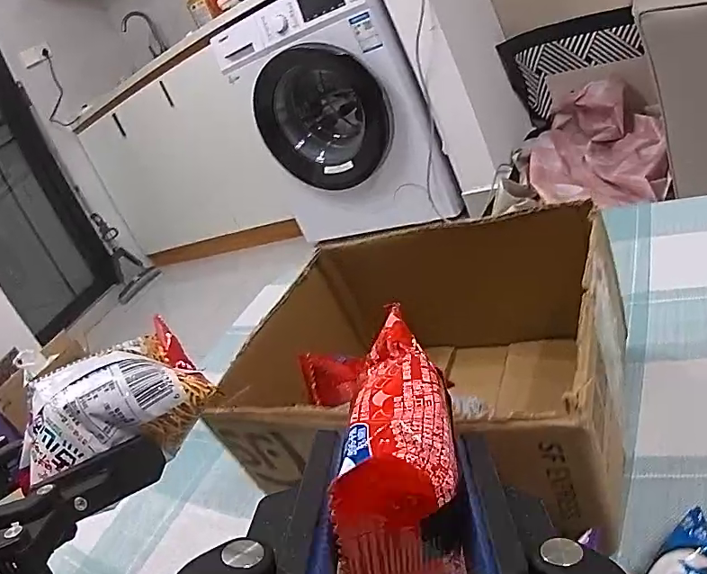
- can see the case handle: no
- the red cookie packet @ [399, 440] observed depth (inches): 4
